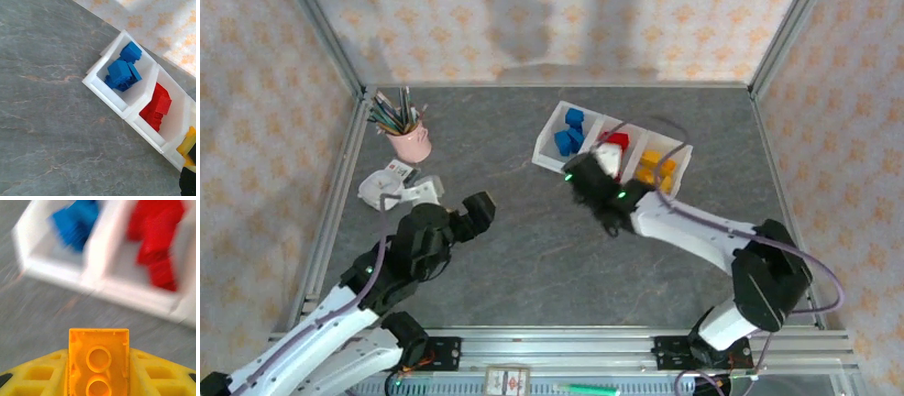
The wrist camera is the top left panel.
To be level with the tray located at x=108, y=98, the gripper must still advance 29.9 cm.
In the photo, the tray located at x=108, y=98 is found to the right of the gripper.
